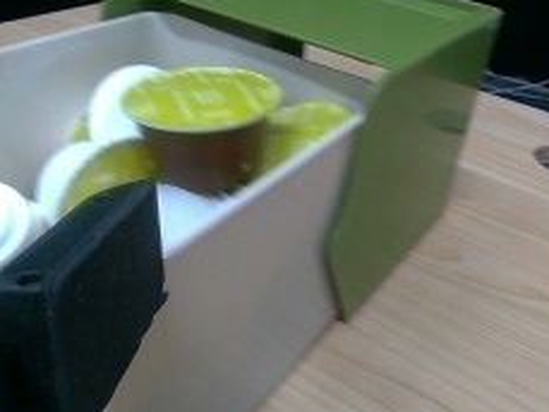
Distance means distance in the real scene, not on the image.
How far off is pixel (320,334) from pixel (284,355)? 3.3 centimetres
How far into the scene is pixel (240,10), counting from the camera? 22.1 centimetres
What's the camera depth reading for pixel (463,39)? 21.5 centimetres
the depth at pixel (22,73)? 21.1 centimetres
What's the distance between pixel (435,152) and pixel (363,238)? 7.0 centimetres
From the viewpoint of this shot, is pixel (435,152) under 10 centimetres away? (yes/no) no
